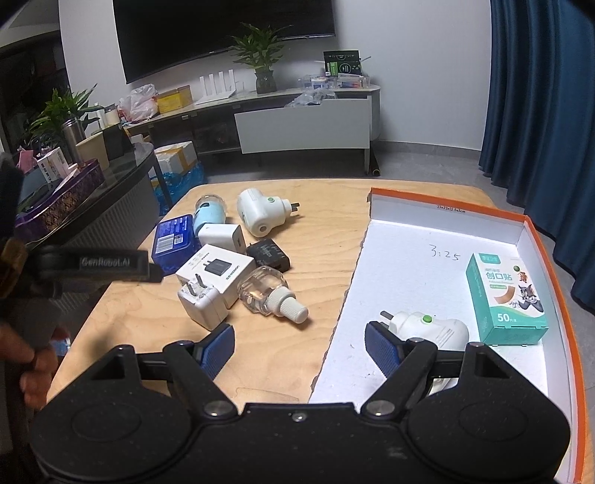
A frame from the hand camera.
Say the depth of the point at (127, 369).
A: 0.134 metres B: 0.067 metres C: 0.265 metres
Answer: B: 0.067 metres
Less than 2 metres between the lens and the point at (446, 53)?
A: No B: Yes
Answer: B: Yes
Depth of the point at (158, 59) from the viewer?
A: 2.047 metres B: 1.198 metres
Answer: B: 1.198 metres
From where the camera is, is the point at (167, 319) the more distant one compared to the point at (324, 37)?
A: No B: Yes
Answer: A: No
Along the viewing direction, how far away is the point at (441, 399)?
A: 0.029 metres B: 0.054 metres
Answer: B: 0.054 metres
